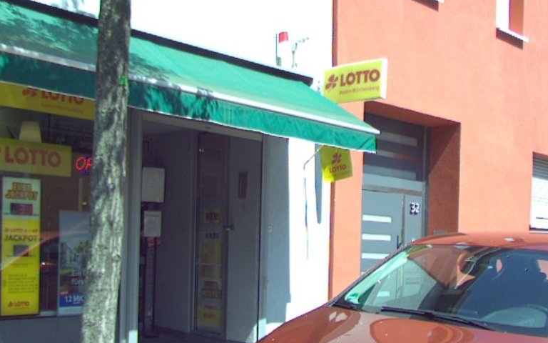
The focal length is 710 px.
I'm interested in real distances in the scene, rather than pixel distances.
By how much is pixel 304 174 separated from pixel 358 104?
1.24 meters

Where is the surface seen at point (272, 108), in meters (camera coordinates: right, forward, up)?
(-0.03, 6.04, 0.50)

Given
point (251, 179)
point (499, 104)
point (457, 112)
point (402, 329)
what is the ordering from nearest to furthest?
point (402, 329), point (251, 179), point (457, 112), point (499, 104)

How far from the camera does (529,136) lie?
39.8ft

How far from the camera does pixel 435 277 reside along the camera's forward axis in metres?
5.58

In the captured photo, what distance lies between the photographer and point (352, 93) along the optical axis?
26.5 ft

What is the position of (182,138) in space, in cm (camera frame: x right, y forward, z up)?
(-113, 863, 37)

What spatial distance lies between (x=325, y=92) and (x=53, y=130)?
3.13 meters

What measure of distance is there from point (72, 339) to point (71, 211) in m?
1.46

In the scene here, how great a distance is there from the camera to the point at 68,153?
5.94 meters

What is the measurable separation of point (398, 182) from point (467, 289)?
198 inches

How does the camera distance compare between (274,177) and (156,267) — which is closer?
(274,177)

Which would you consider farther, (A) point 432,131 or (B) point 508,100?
(B) point 508,100

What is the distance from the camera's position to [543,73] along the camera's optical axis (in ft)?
41.1

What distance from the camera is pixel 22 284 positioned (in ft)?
18.2

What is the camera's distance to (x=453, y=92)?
10466 mm

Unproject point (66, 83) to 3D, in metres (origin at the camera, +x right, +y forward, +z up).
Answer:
(-1.35, 4.53, 0.54)

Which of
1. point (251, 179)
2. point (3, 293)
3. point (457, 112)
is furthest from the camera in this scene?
point (457, 112)

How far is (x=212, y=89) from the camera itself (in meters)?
5.81

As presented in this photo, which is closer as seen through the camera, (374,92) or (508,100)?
(374,92)

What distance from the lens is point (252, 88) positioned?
258 inches

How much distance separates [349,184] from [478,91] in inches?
131

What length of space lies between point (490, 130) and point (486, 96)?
49 cm
